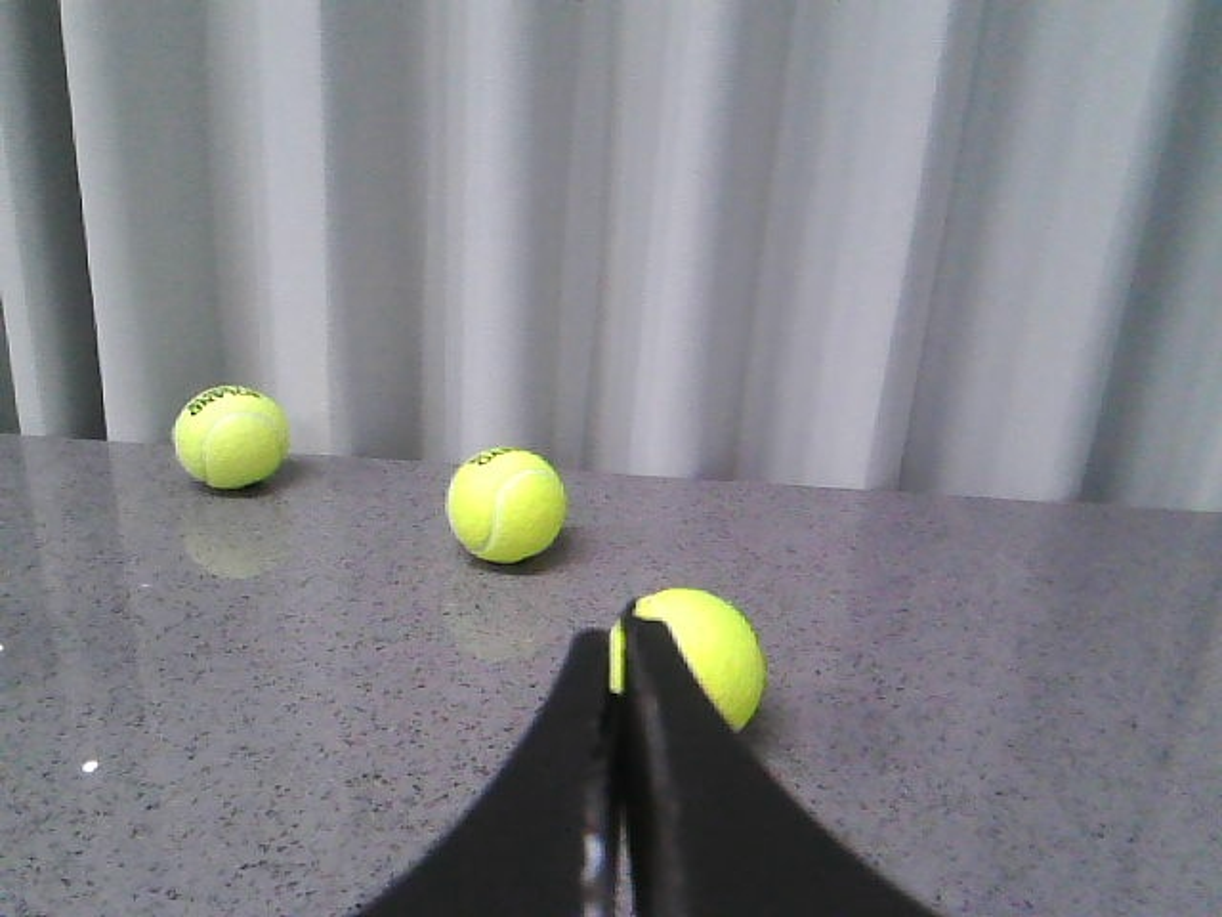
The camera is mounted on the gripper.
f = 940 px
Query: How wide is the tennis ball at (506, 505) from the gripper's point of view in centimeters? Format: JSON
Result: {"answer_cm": 6.7}
